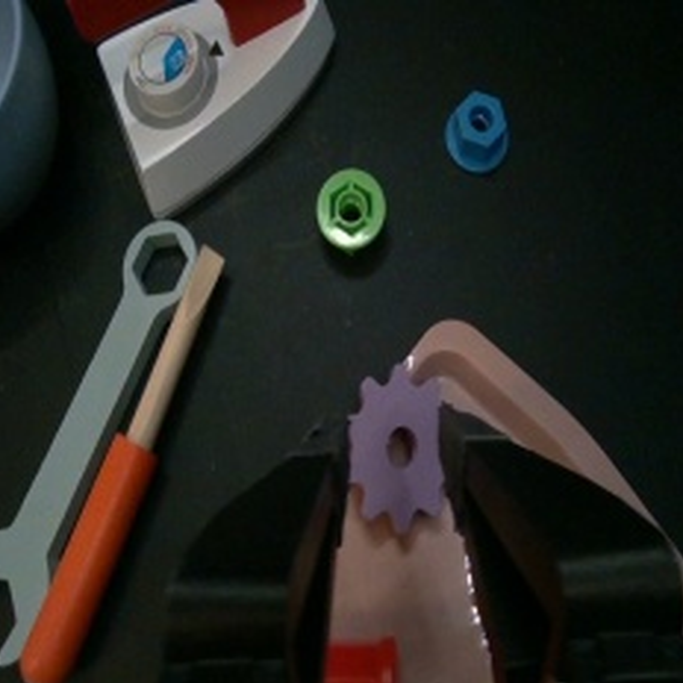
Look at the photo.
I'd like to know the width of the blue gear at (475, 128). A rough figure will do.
The real-world width of the blue gear at (475, 128) is close to 3cm.
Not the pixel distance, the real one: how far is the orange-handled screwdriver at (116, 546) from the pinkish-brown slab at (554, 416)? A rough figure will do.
The pinkish-brown slab at (554, 416) lies at a distance from the orange-handled screwdriver at (116, 546) of about 19cm.
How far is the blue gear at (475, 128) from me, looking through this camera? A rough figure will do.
Measured from the camera, the blue gear at (475, 128) is 25cm away.
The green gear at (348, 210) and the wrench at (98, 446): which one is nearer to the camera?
The green gear at (348, 210) and the wrench at (98, 446) differ in depth, and the closer of them is the wrench.
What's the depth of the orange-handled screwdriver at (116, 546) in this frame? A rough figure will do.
The orange-handled screwdriver at (116, 546) sits 19cm from the camera.
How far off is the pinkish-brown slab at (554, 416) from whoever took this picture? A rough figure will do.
From where the picture was taken, the pinkish-brown slab at (554, 416) is about 21cm away.
